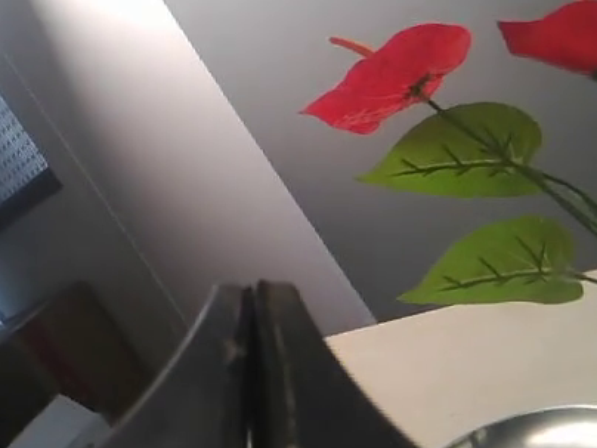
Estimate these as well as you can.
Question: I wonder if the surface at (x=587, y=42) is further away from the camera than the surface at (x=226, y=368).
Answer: yes

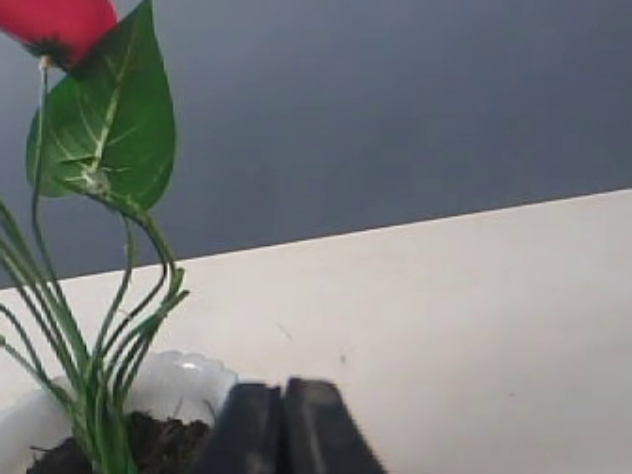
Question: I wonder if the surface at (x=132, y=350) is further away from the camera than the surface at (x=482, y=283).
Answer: no

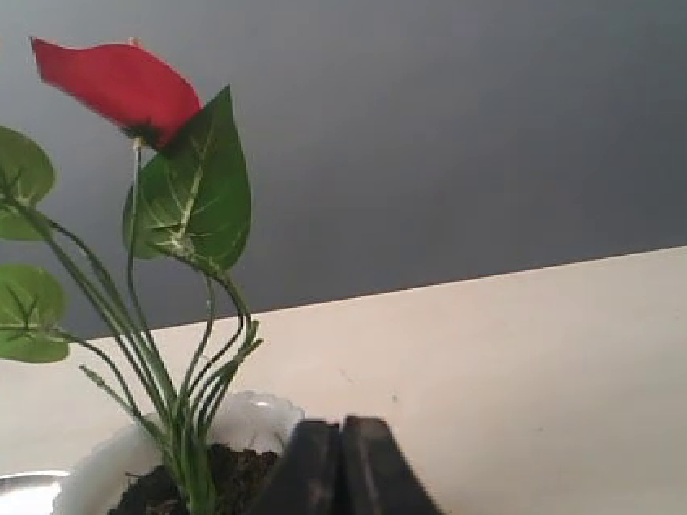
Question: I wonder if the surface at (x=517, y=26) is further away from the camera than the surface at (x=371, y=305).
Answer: yes

